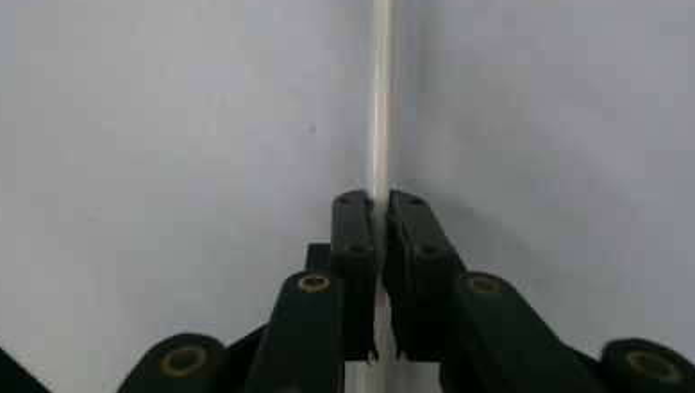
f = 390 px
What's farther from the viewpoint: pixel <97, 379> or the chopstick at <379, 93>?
pixel <97, 379>
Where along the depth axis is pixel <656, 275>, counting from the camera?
about 118 mm
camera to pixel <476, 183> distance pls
about 119 mm
